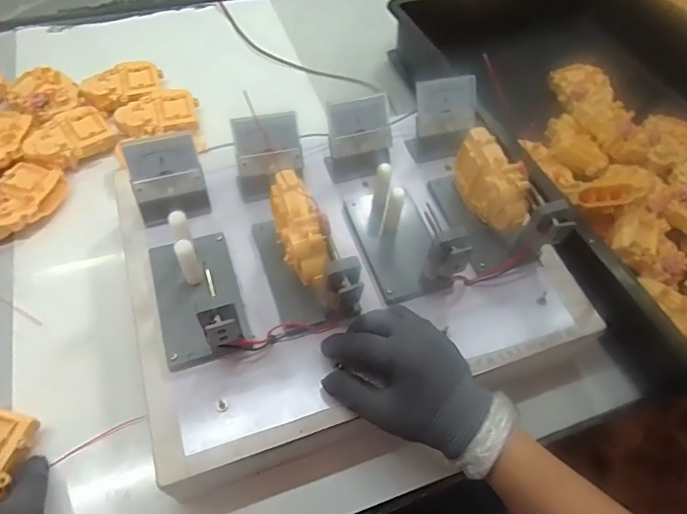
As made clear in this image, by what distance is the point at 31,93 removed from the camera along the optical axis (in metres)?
0.625

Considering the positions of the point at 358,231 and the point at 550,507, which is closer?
the point at 550,507

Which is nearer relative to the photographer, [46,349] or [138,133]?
[46,349]

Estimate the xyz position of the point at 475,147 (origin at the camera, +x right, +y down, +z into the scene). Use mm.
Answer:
(124, -103, 453)

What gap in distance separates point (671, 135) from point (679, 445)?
0.736 metres

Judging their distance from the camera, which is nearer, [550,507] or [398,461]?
[550,507]

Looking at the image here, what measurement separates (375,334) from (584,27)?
0.738 meters

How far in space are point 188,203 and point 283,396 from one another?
0.705 ft

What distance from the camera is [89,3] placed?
31.45 inches

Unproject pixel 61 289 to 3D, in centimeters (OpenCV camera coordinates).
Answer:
(-28.9, 3.4, 49.4)

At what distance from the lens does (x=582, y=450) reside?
3.648ft

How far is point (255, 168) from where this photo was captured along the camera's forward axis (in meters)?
0.466

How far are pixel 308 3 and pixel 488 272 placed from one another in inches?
25.12

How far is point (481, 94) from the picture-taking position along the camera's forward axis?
3.174 ft

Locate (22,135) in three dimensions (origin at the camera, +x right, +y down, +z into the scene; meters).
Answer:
(-0.389, -0.148, 0.585)

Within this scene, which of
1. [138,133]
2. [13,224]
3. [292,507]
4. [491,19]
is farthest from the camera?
[491,19]

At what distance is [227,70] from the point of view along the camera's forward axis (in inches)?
30.06

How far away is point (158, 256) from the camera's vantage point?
1.448 feet

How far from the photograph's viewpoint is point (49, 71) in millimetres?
643

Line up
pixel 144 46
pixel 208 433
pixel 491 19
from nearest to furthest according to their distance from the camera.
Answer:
pixel 208 433
pixel 144 46
pixel 491 19

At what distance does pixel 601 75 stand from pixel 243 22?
56.0cm

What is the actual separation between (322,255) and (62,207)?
1.194ft

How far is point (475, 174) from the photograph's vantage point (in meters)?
0.465
